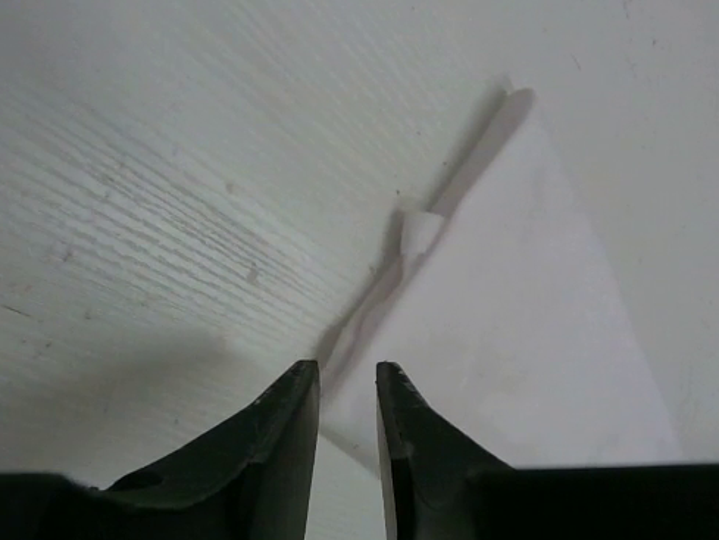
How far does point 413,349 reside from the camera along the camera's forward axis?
0.218m

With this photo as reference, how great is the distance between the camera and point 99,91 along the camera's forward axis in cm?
13.6

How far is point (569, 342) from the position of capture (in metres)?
0.304

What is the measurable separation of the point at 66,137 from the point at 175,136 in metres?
0.026

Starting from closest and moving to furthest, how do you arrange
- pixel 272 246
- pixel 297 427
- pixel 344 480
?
pixel 297 427 → pixel 272 246 → pixel 344 480

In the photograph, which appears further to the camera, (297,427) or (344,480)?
(344,480)

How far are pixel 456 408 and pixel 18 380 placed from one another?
167mm

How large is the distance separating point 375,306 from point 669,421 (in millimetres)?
343

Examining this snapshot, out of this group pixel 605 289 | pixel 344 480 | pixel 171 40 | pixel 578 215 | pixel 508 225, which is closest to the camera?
pixel 171 40

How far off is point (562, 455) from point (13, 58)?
302 millimetres

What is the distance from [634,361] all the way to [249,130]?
31.1cm

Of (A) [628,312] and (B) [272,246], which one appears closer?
(B) [272,246]

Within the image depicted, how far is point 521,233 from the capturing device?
26.4cm

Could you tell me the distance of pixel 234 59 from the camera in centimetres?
16.0

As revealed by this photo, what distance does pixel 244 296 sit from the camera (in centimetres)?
16.6

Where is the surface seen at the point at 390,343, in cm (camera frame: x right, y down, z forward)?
(1.1, 2.7, 20.9)

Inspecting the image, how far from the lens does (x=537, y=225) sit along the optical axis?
0.273 metres

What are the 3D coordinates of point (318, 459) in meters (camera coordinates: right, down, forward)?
(-0.014, 0.064, 0.189)

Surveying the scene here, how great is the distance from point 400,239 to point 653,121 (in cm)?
23.9

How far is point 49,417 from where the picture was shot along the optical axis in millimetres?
131

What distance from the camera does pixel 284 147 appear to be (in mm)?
173

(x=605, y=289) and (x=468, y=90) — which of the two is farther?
(x=605, y=289)

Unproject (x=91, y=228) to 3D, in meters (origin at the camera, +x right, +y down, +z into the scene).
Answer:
(-0.063, -0.010, 0.136)
